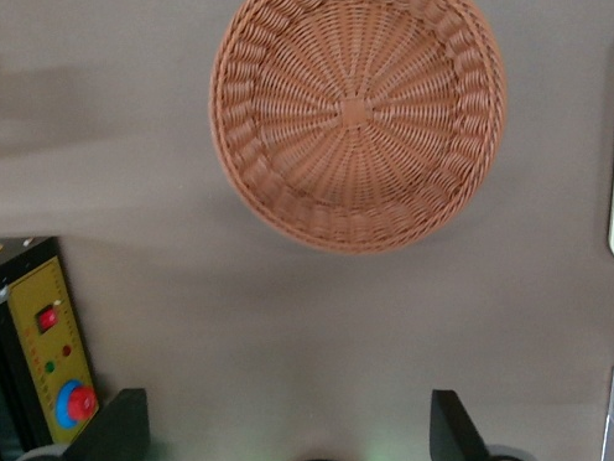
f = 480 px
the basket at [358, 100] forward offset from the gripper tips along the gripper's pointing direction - 37 cm
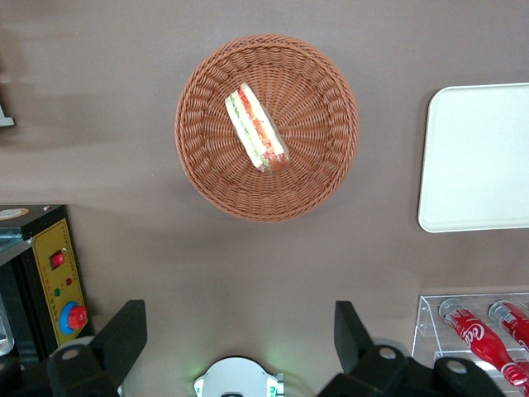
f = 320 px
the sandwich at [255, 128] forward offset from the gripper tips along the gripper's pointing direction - 33 cm
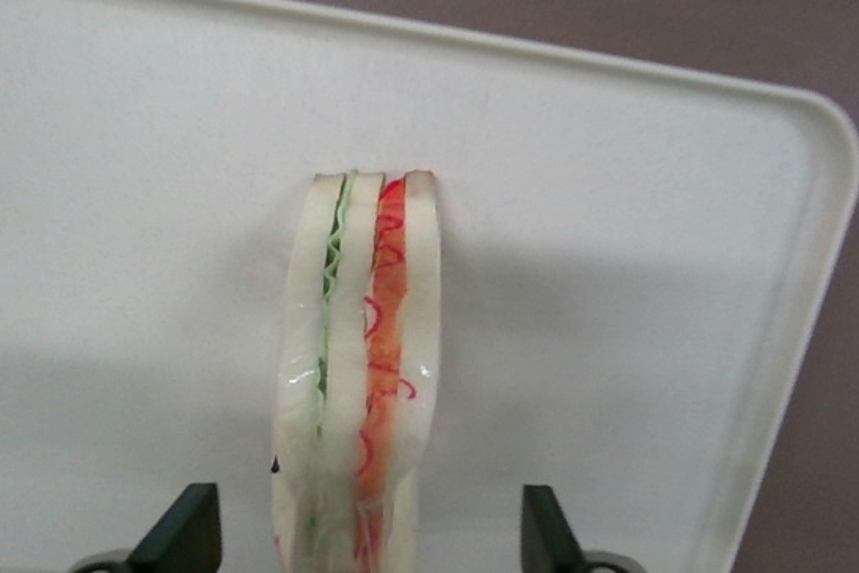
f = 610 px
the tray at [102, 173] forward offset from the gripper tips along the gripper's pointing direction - 8 cm
